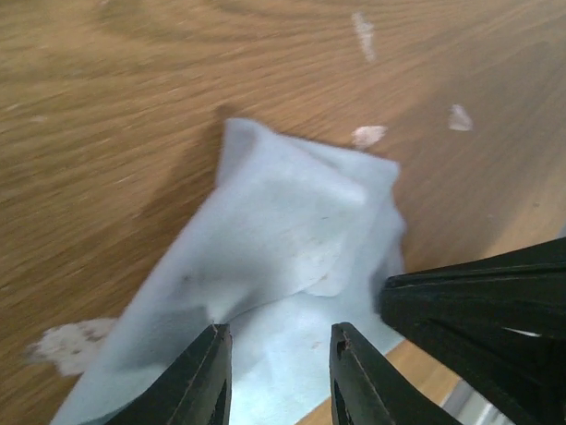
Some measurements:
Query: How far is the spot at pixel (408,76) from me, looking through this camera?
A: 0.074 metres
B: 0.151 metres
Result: B: 0.151 metres
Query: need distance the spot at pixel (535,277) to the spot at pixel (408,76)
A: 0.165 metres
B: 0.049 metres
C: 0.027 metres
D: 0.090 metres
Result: D: 0.090 metres
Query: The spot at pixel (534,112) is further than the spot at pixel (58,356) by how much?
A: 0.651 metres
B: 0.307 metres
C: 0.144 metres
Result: C: 0.144 metres
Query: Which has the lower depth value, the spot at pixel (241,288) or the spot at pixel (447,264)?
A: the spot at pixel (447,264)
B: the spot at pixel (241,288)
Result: B: the spot at pixel (241,288)
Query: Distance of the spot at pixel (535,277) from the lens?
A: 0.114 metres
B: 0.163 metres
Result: A: 0.114 metres
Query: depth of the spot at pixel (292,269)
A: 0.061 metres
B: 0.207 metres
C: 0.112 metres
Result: C: 0.112 metres
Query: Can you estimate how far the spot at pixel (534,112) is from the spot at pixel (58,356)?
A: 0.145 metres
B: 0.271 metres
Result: B: 0.271 metres
